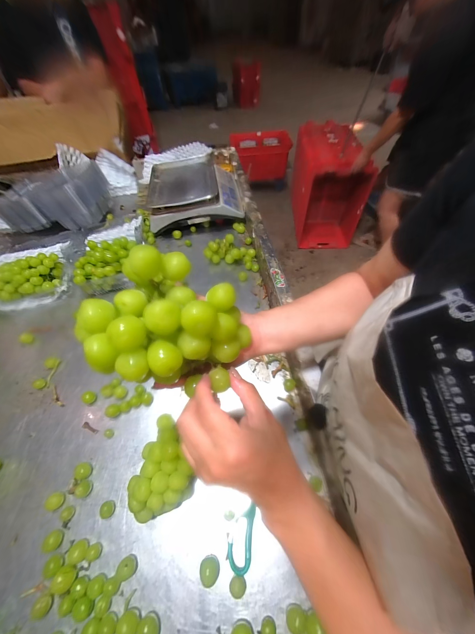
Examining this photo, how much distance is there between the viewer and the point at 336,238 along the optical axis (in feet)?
6.18

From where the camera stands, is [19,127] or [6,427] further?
[19,127]

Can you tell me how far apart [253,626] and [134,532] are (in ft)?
0.69

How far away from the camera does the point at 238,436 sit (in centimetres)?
17.5

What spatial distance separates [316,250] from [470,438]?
1.99 m

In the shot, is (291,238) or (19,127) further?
(291,238)

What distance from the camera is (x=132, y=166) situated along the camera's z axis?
1015mm

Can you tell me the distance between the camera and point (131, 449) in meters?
0.44

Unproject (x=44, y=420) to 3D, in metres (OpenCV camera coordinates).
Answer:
(-0.403, 0.216, 0.472)

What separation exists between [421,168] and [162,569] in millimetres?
1835

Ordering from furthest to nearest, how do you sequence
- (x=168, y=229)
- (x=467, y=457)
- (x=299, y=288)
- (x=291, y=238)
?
(x=291, y=238)
(x=299, y=288)
(x=168, y=229)
(x=467, y=457)

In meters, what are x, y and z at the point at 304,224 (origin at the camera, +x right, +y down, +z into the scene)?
(0.604, -0.836, 2.040)

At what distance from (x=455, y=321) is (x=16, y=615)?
65.1 cm

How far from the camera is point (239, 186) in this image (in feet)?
2.80

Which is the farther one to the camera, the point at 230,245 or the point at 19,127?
the point at 19,127

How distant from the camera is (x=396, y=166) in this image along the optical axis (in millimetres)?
1266

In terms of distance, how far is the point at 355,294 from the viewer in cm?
31.3

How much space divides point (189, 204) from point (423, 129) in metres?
1.28

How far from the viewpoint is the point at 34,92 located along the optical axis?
1.17 metres

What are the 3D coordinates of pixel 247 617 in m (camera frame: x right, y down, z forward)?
(0.014, 0.414, 0.312)

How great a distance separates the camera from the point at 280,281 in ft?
1.83

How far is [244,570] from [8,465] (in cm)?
46.2

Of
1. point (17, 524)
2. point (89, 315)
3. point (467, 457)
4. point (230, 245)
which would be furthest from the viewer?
point (230, 245)
